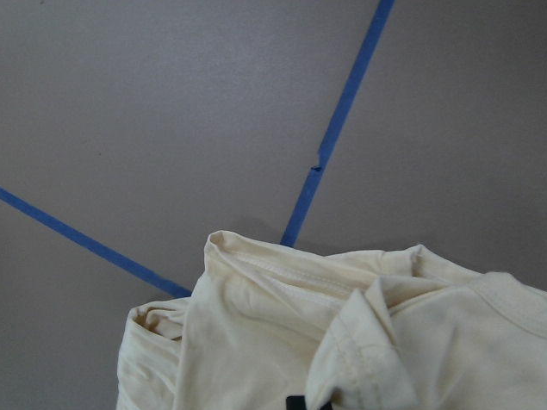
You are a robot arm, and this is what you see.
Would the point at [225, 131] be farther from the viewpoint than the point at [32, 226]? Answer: Nope
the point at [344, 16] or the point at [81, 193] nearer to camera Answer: point at [344, 16]
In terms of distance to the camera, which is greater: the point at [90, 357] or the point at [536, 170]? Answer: point at [90, 357]
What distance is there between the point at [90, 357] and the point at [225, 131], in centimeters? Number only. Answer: 21.7
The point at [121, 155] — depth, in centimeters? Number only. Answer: 34.0
